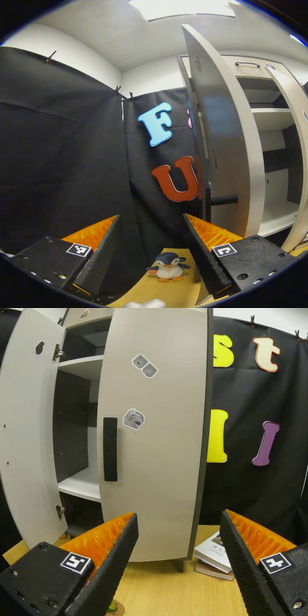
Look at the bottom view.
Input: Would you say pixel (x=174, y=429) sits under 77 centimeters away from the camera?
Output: yes
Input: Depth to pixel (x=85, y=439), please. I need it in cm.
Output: 72.7 centimeters
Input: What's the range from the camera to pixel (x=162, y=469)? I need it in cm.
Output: 41.5 centimeters
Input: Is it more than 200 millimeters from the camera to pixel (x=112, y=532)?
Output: no
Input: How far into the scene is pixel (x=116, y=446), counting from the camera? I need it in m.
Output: 0.386 meters
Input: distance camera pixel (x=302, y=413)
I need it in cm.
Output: 80.1 centimeters
